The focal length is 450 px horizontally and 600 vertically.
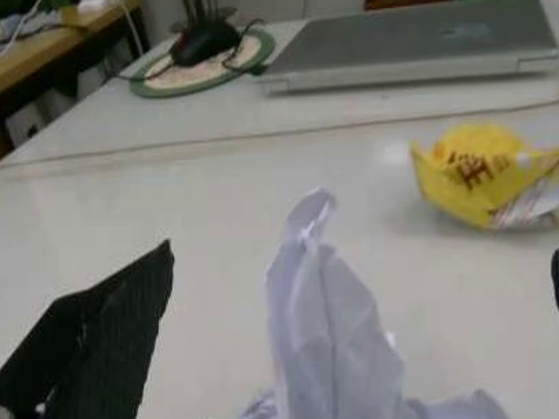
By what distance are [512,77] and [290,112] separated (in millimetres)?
223

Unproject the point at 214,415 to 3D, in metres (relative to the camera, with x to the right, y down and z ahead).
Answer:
(-0.032, 0.079, 0.226)

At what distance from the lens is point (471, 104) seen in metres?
0.404

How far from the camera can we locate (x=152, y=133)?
527mm

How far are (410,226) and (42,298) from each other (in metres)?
0.268

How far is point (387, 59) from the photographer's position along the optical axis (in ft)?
1.558

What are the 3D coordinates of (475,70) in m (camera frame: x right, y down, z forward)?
(0.194, -0.102, 0.433)

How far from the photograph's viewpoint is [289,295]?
0.151 meters

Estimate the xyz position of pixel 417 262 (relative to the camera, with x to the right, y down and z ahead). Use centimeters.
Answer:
(8.7, 2.5, 27.2)

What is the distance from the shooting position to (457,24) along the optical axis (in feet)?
1.689

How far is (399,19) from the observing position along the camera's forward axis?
57.5 centimetres

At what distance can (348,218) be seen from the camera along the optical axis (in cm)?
32.2

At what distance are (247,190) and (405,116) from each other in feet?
0.520

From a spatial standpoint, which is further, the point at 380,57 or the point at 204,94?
the point at 204,94

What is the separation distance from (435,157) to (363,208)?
61mm

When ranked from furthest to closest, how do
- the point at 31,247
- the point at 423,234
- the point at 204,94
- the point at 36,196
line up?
the point at 204,94 > the point at 36,196 > the point at 31,247 > the point at 423,234

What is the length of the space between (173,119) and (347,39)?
0.224 m

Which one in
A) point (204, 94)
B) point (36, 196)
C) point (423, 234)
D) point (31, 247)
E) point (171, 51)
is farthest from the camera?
point (171, 51)

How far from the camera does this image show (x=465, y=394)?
19.9 cm

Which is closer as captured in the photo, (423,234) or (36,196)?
(423,234)

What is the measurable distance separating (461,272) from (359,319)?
0.438 ft

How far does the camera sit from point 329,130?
0.431m
